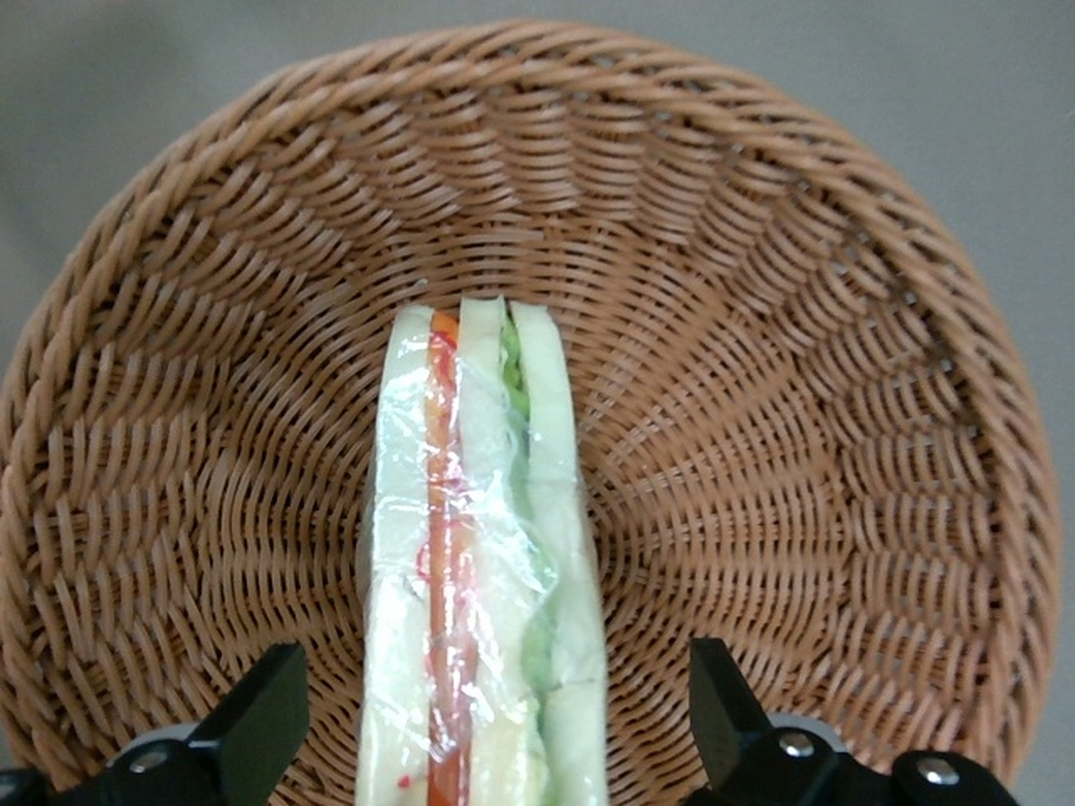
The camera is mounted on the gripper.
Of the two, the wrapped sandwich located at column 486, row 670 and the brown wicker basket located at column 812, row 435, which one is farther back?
the brown wicker basket
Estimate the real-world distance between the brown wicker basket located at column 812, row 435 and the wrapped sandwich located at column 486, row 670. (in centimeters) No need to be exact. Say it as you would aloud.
thirteen centimetres
